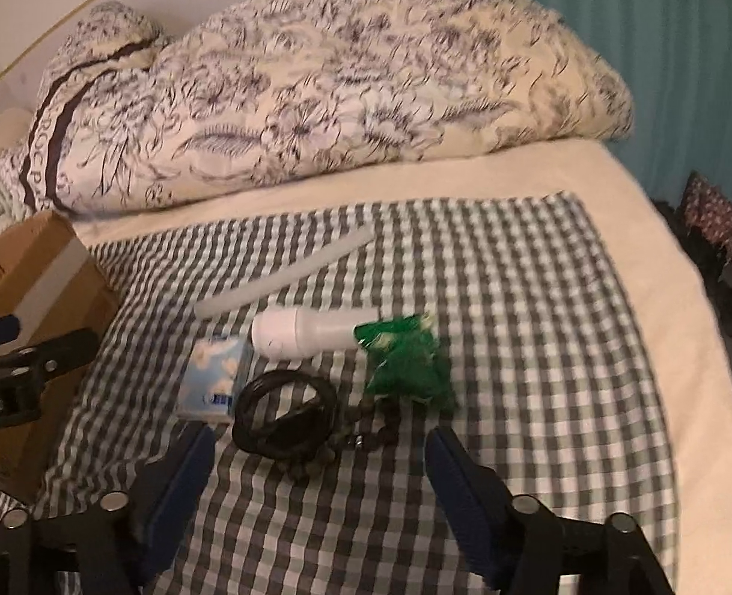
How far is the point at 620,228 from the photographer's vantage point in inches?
13.27

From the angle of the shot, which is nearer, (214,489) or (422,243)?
(214,489)

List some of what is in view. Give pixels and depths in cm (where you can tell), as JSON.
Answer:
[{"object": "bead string", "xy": [363, 439]}, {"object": "checked cloth", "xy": [532, 301], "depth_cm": 28.8}]

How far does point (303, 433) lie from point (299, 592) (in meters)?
0.108

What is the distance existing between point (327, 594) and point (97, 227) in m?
0.702

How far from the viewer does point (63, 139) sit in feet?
1.450

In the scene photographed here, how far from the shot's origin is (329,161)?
1.538 ft

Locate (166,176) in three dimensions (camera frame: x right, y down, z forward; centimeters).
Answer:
(-28.3, -18.3, 46.4)

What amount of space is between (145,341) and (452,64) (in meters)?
0.521

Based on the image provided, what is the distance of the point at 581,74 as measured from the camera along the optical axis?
1.414 ft

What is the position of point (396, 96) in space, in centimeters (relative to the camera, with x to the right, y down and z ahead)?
(4.6, -26.0, 43.1)

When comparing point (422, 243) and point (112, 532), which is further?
point (422, 243)

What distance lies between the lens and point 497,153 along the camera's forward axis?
1.559 feet

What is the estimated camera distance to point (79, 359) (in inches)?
5.38

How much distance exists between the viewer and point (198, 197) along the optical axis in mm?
498

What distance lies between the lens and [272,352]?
0.911 ft

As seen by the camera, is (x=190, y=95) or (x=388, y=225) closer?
(x=388, y=225)

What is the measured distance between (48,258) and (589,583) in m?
0.437
